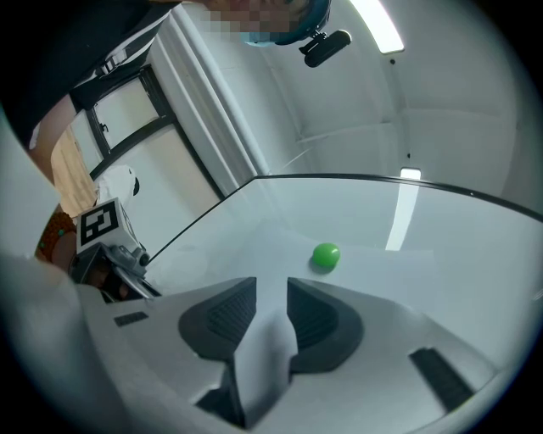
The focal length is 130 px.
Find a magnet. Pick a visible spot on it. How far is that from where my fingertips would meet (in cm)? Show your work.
Where the fingertips would meet: pixel (263, 273), depth ≈ 10.7 cm
Magnet: pixel (327, 255), depth ≈ 12.5 cm
Forward = object depth − fingertip depth = 12.5 − 10.7 = 1.8 cm
Right of the fingertips ≈ 6.6 cm
Down from the fingertips ≈ -0.8 cm
Straight-line distance = √(forward² + right² + down²) = √(1.8² + 6.6² + (-0.8)²) = 6.9 cm
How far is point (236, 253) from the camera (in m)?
0.197
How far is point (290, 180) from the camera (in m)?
0.355
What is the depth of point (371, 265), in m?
0.101
